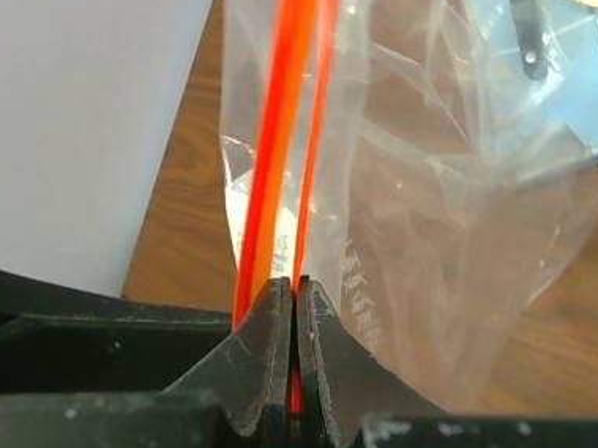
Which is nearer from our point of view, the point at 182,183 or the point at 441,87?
the point at 441,87

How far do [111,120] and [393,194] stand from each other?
1.178ft

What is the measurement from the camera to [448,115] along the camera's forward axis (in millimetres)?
381

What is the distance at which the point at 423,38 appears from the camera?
399 mm

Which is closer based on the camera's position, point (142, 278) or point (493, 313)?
point (493, 313)

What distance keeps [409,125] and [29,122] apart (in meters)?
0.374

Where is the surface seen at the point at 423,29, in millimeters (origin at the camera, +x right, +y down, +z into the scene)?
(81, -126, 401)

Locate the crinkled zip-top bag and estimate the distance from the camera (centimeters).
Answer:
(463, 194), 36.7 centimeters

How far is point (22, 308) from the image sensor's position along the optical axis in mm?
144

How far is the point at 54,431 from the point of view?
33mm

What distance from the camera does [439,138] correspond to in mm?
382

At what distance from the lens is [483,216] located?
35.9cm

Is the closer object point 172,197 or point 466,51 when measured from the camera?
point 466,51

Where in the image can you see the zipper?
(297, 68)

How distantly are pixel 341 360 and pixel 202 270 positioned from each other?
0.476 meters

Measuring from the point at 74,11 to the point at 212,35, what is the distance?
0.426 ft

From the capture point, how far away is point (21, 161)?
0.585 meters

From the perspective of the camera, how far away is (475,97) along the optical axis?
373mm

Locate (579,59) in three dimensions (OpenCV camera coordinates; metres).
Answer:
(0.156, -0.092, 0.341)
